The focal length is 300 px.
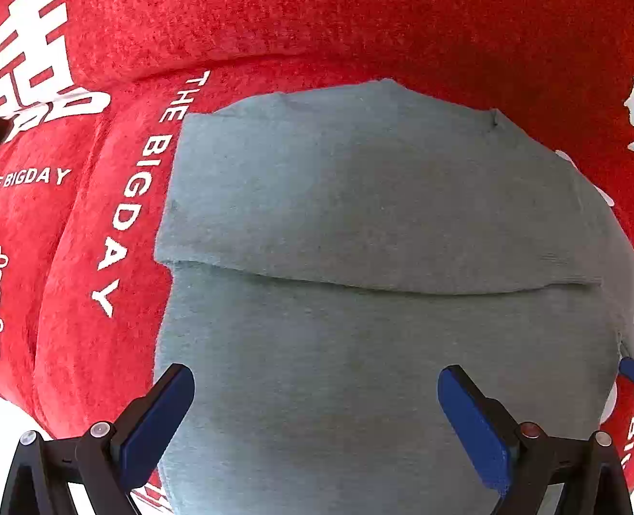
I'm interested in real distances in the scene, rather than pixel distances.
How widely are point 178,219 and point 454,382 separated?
0.705 feet

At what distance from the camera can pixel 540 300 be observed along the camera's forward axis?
0.187 meters

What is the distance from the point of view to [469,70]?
0.720ft

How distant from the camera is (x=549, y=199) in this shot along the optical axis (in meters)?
0.214

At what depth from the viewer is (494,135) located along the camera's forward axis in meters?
0.243

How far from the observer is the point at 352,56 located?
0.819 ft

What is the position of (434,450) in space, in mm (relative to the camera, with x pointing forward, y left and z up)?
(164, -83, -132)

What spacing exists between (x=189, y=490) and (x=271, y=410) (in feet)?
0.375

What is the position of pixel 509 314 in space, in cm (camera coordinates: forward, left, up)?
(18.7, -14.5, -4.0)

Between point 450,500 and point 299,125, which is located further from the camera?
point 299,125

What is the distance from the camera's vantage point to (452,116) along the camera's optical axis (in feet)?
0.824

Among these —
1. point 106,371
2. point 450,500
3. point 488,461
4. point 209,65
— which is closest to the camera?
point 488,461

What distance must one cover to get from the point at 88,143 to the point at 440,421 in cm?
51.9

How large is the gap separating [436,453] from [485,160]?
24.5 cm

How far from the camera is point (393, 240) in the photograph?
20.5 centimetres

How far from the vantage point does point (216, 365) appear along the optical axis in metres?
0.188

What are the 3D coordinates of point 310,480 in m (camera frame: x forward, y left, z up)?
(0.164, 0.004, -0.153)

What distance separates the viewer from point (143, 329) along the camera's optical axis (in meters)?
0.209

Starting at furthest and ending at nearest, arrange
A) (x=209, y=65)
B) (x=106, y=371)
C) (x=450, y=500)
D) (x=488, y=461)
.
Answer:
1. (x=209, y=65)
2. (x=106, y=371)
3. (x=450, y=500)
4. (x=488, y=461)

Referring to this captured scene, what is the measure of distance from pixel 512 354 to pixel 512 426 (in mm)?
151

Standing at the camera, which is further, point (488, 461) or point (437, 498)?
point (437, 498)

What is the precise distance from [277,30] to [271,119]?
0.094 m
